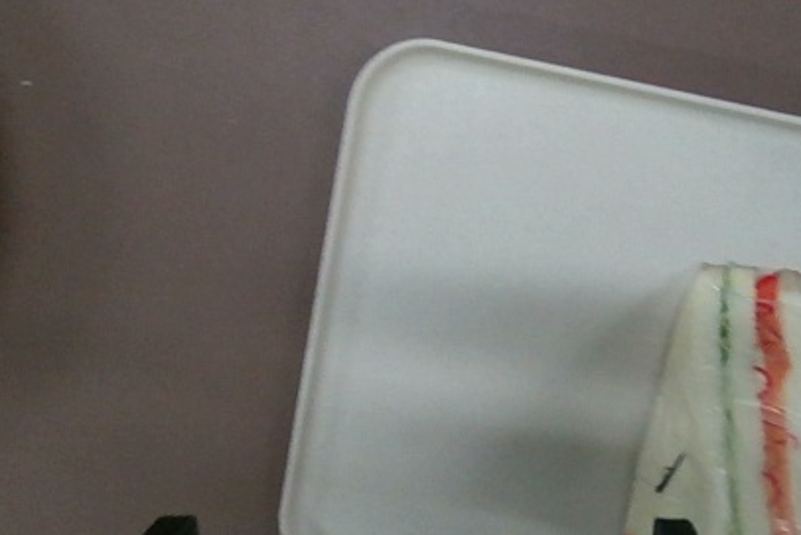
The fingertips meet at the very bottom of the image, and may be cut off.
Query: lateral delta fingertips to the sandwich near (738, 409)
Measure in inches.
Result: 4.3 inches to the right
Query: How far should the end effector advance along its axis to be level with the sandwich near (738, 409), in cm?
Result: roughly 12.8 centimeters
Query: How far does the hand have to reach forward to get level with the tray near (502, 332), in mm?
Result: roughly 199 millimeters
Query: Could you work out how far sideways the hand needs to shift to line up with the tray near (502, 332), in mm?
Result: 20 millimeters to the right
